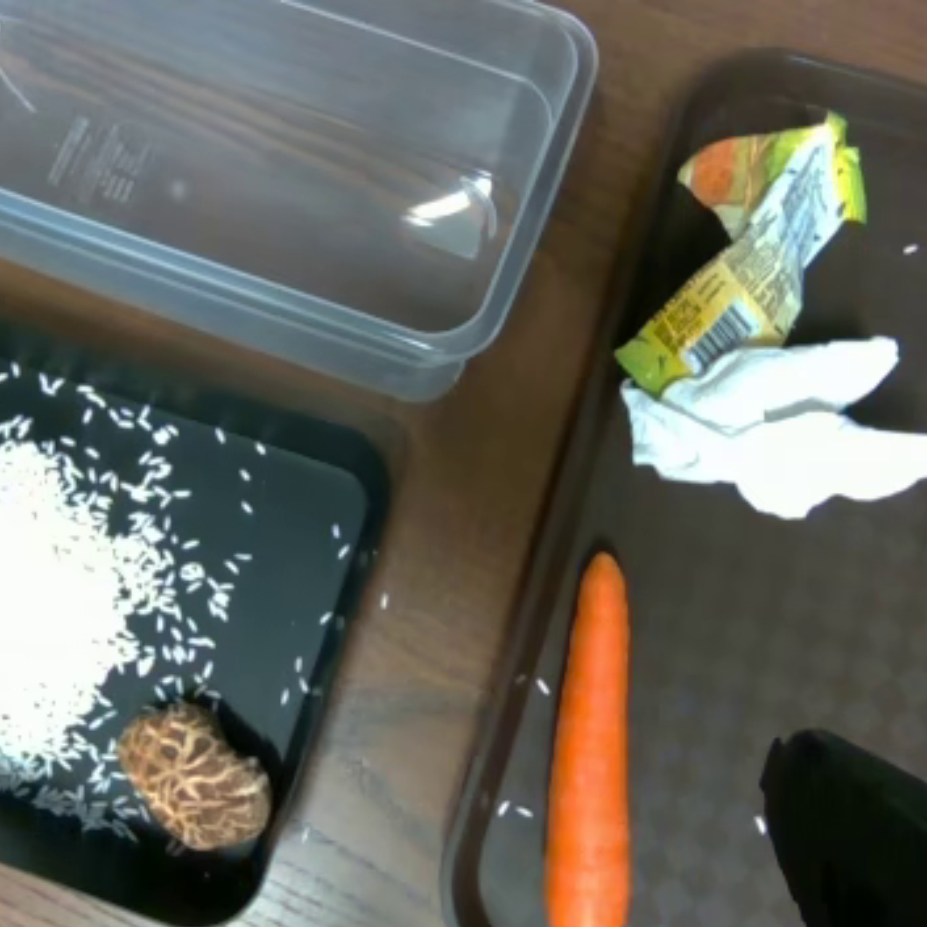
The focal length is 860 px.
### Is pulling the orange carrot to the left in the photo a way to move it away from the white tissue? Answer in JSON.
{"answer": "yes"}

### If a crop box centered on the white tissue were slid until it was centered on the orange carrot, would it slide left or right? Answer in JSON.
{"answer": "left"}

